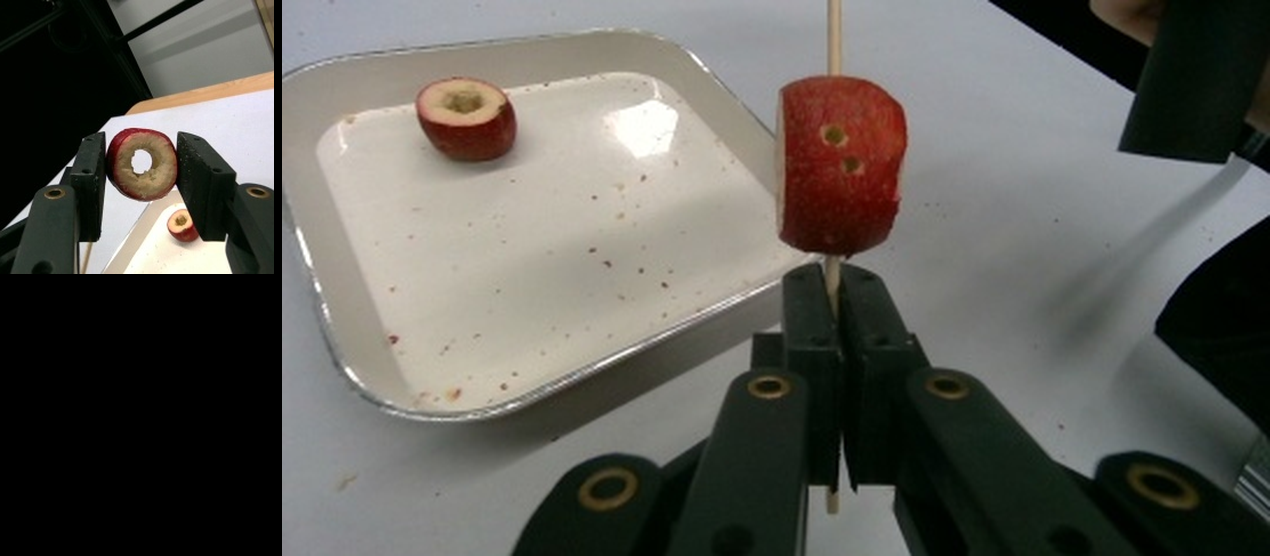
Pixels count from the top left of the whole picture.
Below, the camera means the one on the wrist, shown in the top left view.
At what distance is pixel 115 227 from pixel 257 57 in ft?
4.666

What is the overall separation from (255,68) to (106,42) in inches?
34.42

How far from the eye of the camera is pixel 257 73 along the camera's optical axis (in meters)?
1.465

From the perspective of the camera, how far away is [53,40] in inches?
52.37

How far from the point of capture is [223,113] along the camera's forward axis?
0.387 meters

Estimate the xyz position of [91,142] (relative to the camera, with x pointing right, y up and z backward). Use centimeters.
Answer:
(-1.7, -0.2, -9.2)

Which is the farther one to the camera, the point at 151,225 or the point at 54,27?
the point at 54,27

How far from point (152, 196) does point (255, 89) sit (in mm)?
409

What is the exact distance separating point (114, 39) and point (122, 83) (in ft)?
0.917

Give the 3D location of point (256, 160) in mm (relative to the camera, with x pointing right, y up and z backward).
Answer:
(129, -25, -277)

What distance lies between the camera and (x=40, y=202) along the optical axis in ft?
0.203

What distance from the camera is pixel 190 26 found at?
1.512m

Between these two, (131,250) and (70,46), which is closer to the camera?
(131,250)

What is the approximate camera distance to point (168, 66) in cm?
175.1

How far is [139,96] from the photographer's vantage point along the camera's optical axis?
5.497ft

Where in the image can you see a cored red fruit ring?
(142, 150)

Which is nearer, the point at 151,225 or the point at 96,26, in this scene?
the point at 151,225

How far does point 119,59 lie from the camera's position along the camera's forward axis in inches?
60.89
